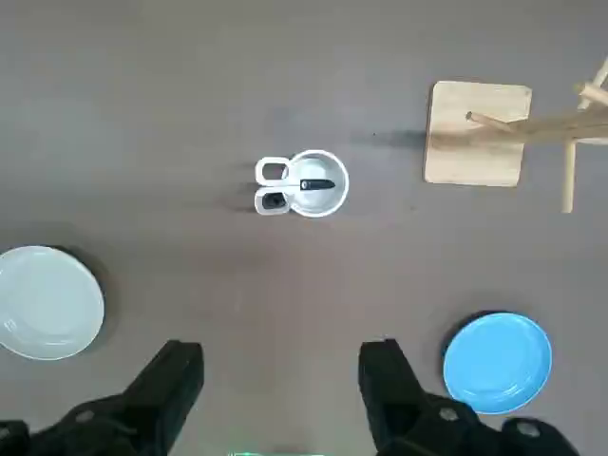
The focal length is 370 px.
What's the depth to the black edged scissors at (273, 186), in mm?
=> The camera is 514 mm from the black edged scissors at (273, 186).
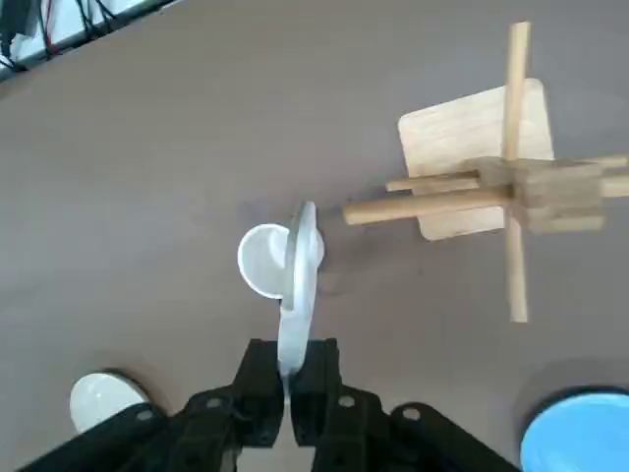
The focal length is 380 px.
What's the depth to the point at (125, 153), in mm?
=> The camera is 607 mm from the point at (125, 153).
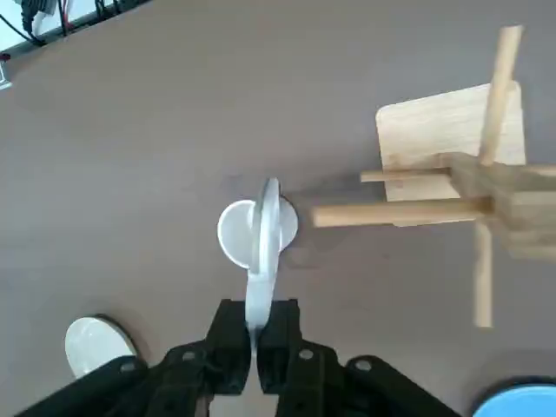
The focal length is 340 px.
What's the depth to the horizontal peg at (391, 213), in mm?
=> The camera is 147 mm from the horizontal peg at (391, 213).
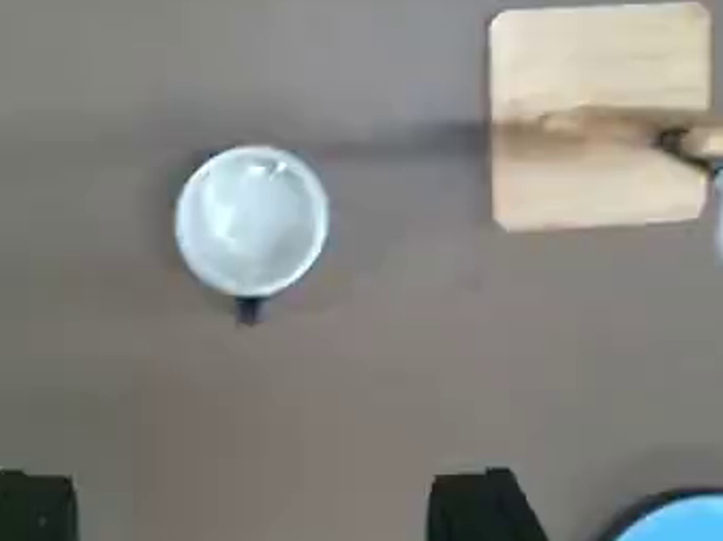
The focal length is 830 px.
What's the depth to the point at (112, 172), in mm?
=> The camera is 600 mm from the point at (112, 172).
